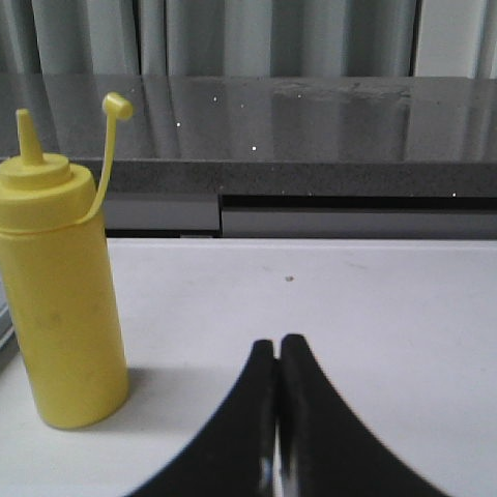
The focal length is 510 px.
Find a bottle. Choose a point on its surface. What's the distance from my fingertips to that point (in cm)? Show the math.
Where the fingertips would meet: at (291, 376), depth ≈ 11.7 cm
Bottle: at (57, 300), depth ≈ 29.8 cm
Ahead = object depth - fingertip depth = 29.8 - 11.7 = 18.1 cm
Right of the fingertips ≈ -13.1 cm
Down from the fingertips ≈ 0.5 cm
Straight-line distance = √(ahead² + right² + down²) = √(18.1² + (-13.1)² + 0.5²) = 22.3 cm
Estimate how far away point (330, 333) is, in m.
0.429
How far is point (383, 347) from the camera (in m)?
0.412
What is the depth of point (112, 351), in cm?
33.8
